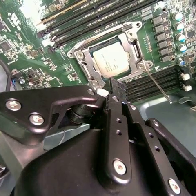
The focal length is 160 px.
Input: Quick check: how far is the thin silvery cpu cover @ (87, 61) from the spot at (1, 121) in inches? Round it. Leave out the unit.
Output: 6
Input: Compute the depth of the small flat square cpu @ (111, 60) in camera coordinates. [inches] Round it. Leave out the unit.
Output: 8
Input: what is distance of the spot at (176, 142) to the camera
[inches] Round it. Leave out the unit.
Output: 4
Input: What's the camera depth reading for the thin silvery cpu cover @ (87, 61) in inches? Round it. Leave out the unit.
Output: 9
